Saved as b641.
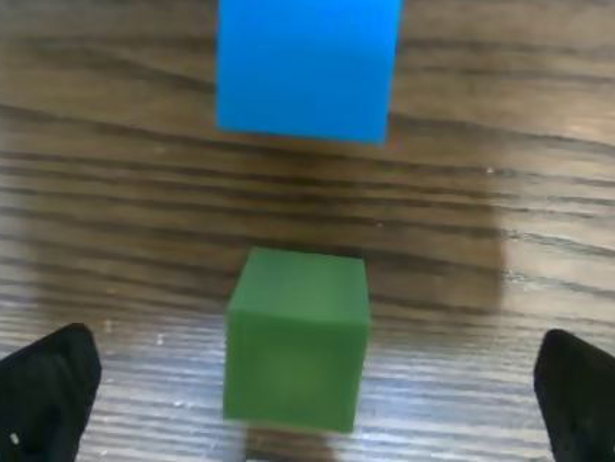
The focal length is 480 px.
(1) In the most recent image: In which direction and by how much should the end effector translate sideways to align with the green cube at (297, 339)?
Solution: Left 0.3 cm
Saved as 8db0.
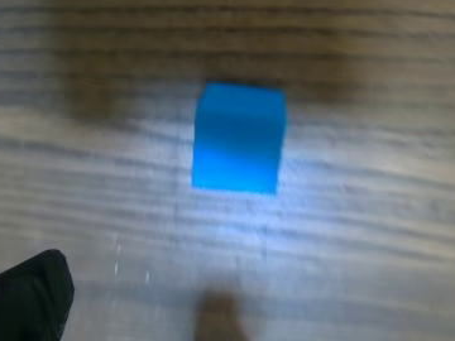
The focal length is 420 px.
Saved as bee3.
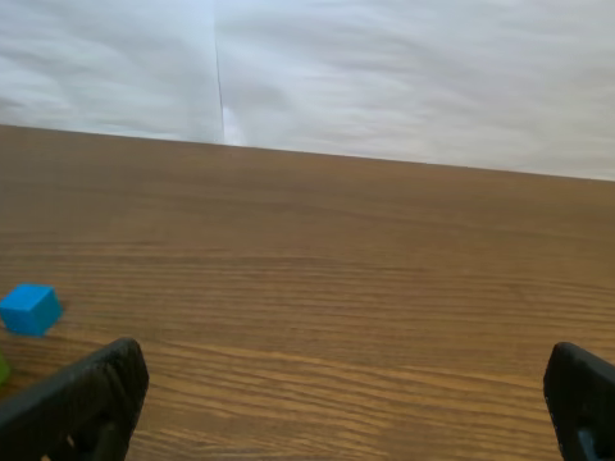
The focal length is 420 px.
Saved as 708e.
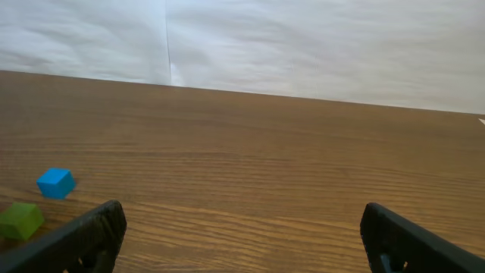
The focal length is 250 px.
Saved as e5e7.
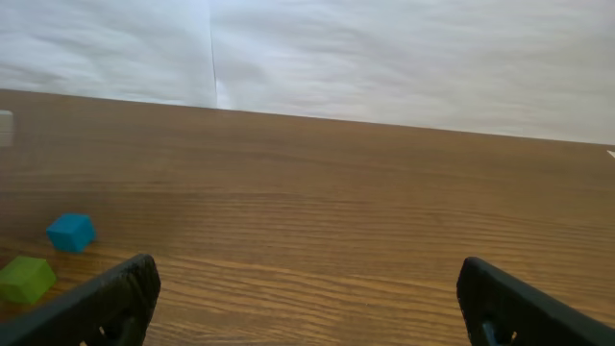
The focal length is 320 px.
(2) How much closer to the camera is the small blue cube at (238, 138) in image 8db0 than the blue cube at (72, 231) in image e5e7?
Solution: 17.5 cm
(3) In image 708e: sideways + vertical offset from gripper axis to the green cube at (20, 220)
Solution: Left 22.9 cm and down 12.0 cm
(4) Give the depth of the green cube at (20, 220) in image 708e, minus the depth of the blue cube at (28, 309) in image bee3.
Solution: -4.5 cm
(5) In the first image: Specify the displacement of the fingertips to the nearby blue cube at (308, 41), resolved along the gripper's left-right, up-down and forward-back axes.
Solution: Left 0.1 cm, up 6.2 cm and forward 0.3 cm
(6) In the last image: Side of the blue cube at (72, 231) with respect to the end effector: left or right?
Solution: Left
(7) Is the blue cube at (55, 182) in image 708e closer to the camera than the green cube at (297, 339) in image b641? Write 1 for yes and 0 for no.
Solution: 0
